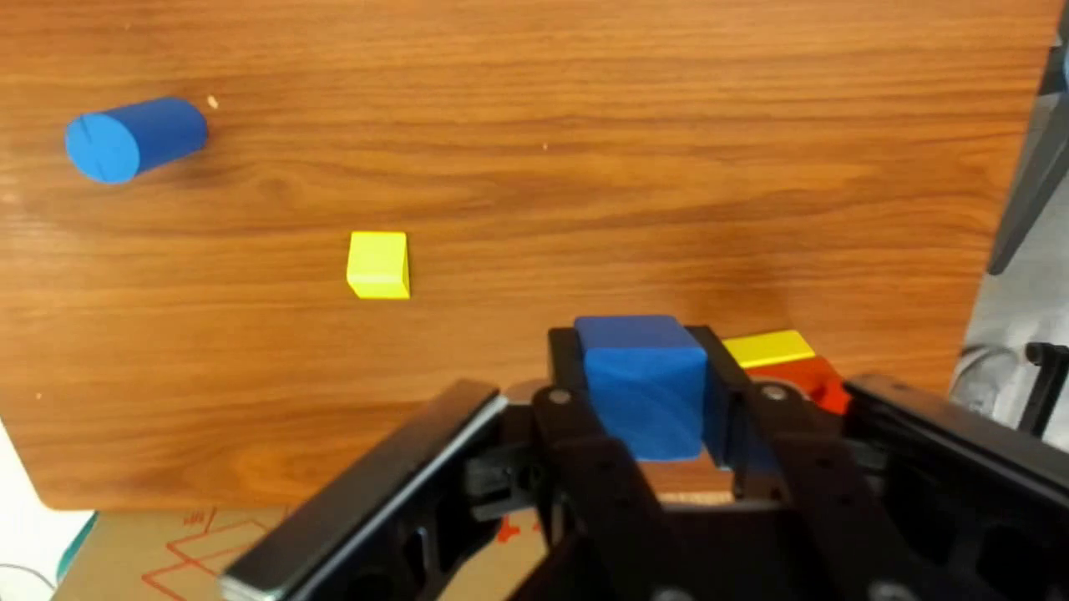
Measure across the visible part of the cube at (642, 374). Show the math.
Physical size ≈ 4.0 cm
Edges: (640, 315), (645, 461)
Size in the image = √((645 − 640)² + (461 − 315)²) = 146 px
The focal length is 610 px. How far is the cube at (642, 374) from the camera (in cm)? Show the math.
Depth = focal length × physical size ÷ size in the image = 610 × 4.0 ÷ 146 = 16.7 cm
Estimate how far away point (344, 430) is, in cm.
40.0
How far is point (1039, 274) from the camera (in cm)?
115.2
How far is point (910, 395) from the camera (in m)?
0.125
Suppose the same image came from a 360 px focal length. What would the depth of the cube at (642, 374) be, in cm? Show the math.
Depth = focal length × physical size ÷ size in the image = 360 × 4.0 ÷ 146 = 9.9 cm
